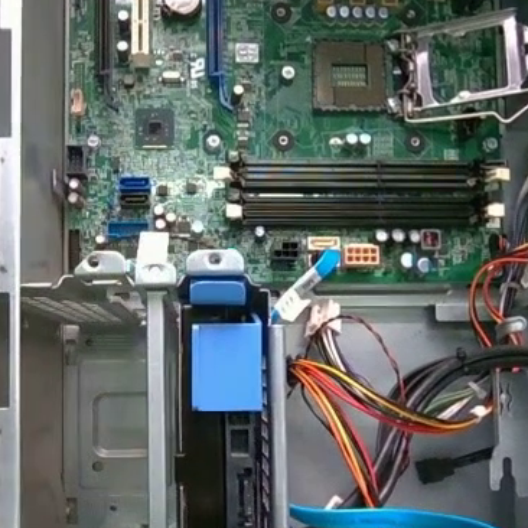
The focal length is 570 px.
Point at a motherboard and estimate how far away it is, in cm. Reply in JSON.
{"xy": [235, 121], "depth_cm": 31.7}
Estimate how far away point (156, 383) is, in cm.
17.3
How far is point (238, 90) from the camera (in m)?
0.306
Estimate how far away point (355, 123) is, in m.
0.320
